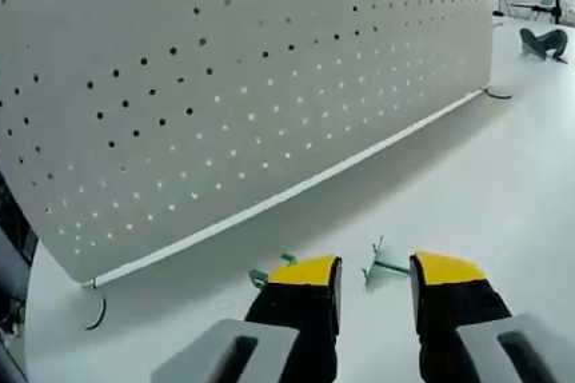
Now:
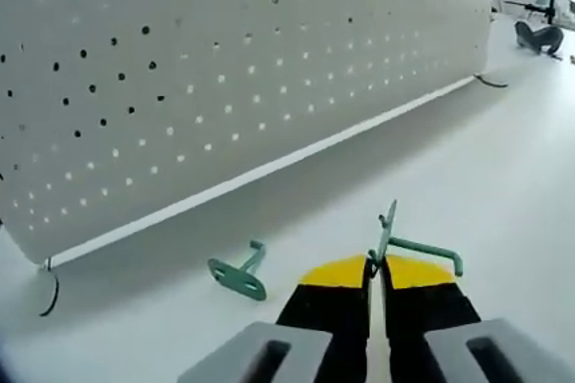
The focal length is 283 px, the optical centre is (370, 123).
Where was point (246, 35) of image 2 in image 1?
[268, 78]
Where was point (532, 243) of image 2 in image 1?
[528, 246]
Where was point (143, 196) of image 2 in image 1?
[185, 220]
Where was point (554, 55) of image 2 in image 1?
[559, 58]
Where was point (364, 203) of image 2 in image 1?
[380, 217]
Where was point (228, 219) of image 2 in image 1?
[262, 236]
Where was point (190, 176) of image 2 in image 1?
[226, 201]
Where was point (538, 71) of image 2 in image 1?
[543, 77]
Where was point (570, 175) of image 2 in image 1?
[567, 181]
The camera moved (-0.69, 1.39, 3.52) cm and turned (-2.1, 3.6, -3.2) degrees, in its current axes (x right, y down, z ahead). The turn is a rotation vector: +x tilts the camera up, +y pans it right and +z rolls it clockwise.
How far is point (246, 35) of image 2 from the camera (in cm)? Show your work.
Same point in image 1: (268, 78)
Lens distortion: too large to triangulate
Estimated depth ≈ 19.5 cm
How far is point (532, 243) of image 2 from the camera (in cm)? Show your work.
Same point in image 1: (528, 246)
Lens distortion: too large to triangulate
Estimated depth ≈ 17.6 cm
